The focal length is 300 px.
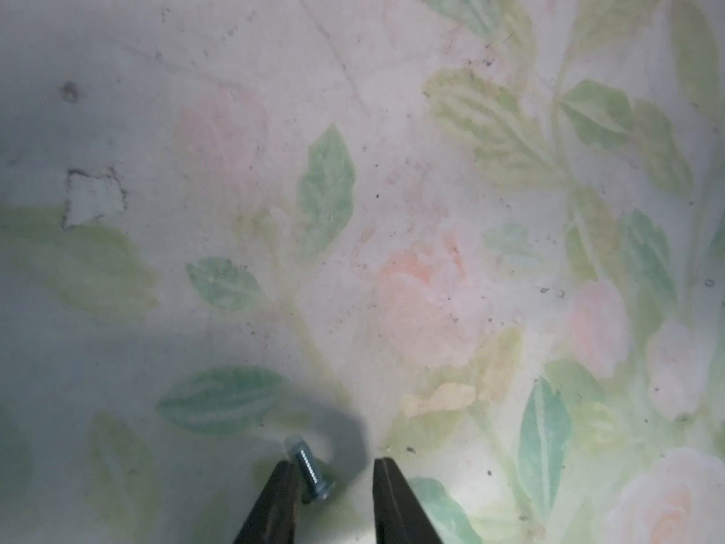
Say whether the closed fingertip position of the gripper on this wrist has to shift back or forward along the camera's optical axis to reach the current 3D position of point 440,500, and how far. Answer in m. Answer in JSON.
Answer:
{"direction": "forward", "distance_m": 0.020}

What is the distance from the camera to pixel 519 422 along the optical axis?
4.83 inches

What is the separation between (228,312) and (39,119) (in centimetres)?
6.5

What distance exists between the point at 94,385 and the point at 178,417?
0.024 m

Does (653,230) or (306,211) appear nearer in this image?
(306,211)

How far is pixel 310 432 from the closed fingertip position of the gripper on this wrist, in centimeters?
1.2

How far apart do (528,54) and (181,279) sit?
138 millimetres

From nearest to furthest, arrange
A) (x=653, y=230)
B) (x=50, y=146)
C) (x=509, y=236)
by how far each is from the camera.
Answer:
(x=50, y=146)
(x=509, y=236)
(x=653, y=230)

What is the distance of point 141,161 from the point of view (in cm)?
8.0

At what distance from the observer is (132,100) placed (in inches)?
3.12

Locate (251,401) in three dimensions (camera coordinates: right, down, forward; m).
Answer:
(-0.034, 0.038, 0.090)

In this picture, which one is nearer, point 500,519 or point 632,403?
point 500,519

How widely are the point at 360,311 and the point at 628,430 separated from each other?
13.6 cm

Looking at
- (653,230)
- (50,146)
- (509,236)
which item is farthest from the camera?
(653,230)

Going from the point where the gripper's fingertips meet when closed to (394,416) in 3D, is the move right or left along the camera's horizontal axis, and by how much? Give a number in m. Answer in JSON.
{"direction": "right", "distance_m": 0.019}

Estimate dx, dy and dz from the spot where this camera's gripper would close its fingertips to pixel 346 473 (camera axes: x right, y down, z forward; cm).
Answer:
(0.2, 0.8, 0.7)

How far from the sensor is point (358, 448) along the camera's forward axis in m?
0.101

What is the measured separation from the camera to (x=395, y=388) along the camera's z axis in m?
0.105

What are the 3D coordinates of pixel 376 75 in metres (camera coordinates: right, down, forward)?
(0.004, -0.058, 0.100)

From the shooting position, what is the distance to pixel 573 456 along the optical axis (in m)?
0.132

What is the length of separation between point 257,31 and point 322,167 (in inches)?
1.54

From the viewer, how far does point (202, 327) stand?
0.281ft

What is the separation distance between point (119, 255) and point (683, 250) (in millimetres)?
219

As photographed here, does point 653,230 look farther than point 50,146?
Yes

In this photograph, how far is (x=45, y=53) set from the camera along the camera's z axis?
73 millimetres

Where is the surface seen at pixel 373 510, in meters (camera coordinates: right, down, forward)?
(0.004, 0.078, 0.103)

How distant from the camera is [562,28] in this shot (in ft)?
0.401
